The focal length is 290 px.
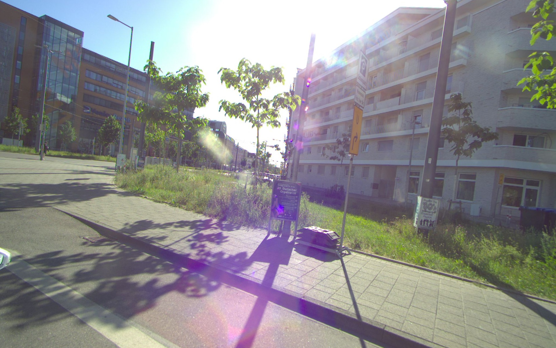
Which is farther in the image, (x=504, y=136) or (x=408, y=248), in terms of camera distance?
(x=504, y=136)

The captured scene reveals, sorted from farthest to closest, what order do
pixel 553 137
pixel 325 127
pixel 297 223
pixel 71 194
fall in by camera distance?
pixel 325 127
pixel 553 137
pixel 71 194
pixel 297 223

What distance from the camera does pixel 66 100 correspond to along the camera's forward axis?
70.1m

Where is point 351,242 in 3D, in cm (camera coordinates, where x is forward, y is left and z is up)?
(695, -177, -142)

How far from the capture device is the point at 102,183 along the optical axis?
1256 centimetres

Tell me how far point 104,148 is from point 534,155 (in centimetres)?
8264

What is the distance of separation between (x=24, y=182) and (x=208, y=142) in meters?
31.0

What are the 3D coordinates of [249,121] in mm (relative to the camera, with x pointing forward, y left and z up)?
(11849, 1226, 2383)

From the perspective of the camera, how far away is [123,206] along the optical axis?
8021 mm

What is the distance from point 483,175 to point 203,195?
23.5 m

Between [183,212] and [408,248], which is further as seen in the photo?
[183,212]

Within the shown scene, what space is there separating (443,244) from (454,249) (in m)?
0.28

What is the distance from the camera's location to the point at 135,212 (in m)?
7.57

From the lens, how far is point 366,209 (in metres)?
16.3

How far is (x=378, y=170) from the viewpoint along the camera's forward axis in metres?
35.0

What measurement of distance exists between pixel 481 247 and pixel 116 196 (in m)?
10.8

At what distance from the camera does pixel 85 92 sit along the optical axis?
251ft

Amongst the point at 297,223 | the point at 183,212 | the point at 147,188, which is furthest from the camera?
the point at 147,188

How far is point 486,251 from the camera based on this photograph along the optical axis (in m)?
7.13

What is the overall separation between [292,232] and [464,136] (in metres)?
11.8

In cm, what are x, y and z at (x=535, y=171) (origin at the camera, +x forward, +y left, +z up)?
(2126, -1909, 76)

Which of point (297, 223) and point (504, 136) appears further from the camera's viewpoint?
point (504, 136)

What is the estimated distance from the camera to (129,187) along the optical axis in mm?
11511
